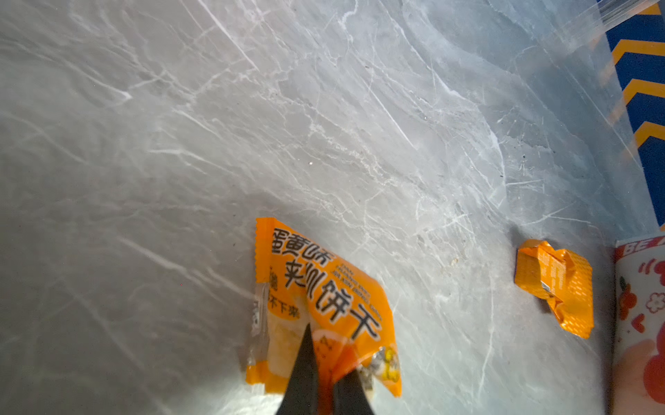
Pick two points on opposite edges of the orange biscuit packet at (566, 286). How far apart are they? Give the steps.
Actual size ≈ 8.1 cm
Edges: (522, 244), (593, 311)
Apparent size = √((593 - 522)² + (311 - 244)²) = 98 px
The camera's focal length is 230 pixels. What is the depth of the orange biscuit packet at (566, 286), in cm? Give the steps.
Depth = focal length × actual size / apparent size = 230 × 8.1 / 98 = 19.0 cm
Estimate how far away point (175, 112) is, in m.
0.125
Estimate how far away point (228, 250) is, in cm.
12.4
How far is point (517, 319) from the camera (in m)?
0.201
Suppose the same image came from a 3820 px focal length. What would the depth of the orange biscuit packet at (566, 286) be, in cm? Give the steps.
Depth = focal length × actual size / apparent size = 3820 × 8.1 / 98 = 315.7 cm
